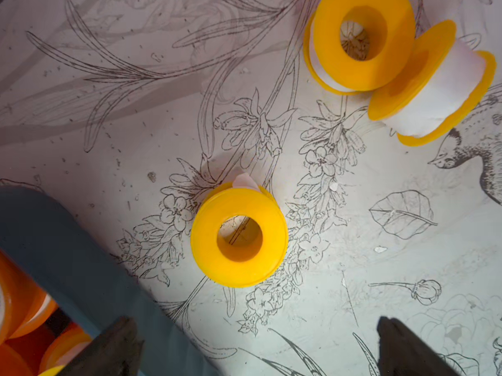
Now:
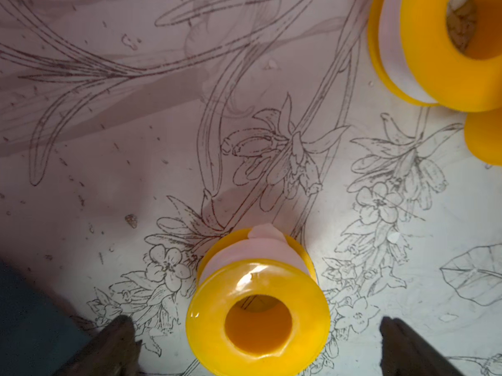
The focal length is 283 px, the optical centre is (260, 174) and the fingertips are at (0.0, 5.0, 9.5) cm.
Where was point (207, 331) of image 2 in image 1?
[205, 245]
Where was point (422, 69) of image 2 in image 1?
[329, 65]
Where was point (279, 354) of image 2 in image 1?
[255, 260]
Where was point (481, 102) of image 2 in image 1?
[366, 84]
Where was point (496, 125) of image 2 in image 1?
[377, 98]
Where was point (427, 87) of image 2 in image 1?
[334, 76]
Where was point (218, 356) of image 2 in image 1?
[213, 264]
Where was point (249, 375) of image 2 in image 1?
[234, 277]
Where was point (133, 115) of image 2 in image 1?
[156, 103]
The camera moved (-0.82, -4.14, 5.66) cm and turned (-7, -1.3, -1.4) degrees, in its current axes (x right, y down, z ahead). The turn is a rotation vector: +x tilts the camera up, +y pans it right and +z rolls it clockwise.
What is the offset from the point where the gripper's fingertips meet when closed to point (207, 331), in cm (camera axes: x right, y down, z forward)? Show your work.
Match in image 1: (205, 245)
Lens distortion: small
Corrected for the turn = (205, 245) rotated by (7, 1.3, 1.4) degrees = (212, 208)
Disparity in y = 208 - 331 = -123 px
Pixels from centre = 208 - 174 = 34 px
Depth = (focal length * move down - pixels from centre * move ahead) / disparity = (283 * (-4.14) - 34 * 5.66) / (-123) = (-1171.62 - 192.44) / (-123) = -1364.06 / (-123) = 11.1 cm
Right of the camera: about -2.1 cm
Down from the camera: about 5.8 cm
Offset = (right, down, depth) - fingertips = (-2.1, 5.8, 11.1) - (0.0, 5.0, 9.5) = (-2.1, 0.8, 1.6) cm
Is that point where the fingertips would close? maybe
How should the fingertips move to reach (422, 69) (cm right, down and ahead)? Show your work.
Match in image 1: (329, 65)
Lens distortion: small
Corrected for the turn = (329, 65) rotated by (7, 1.3, 1.4) degrees = (343, 24)
Disparity in x = 343 - 422 = -79 px
Pixels from centre = 343 - 260 = 83 px
Depth = (focal length * move right - pixels from centre * move ahead) / disparity = (283 * (-0.82) - 83 * 5.66) / (-79) = (-232.06 - 469.78) / (-79) = -701.84 / (-79) = 8.9 cm
Right of the camera: about 5.1 cm
Down from the camera: about -3.1 cm
Offset = (right, down, depth) - fingertips = (5.1, -3.1, 8.9) - (0.0, 5.0, 9.5) = (5.1, -8.1, -0.6) cm
Is that point where the fingertips would close? no
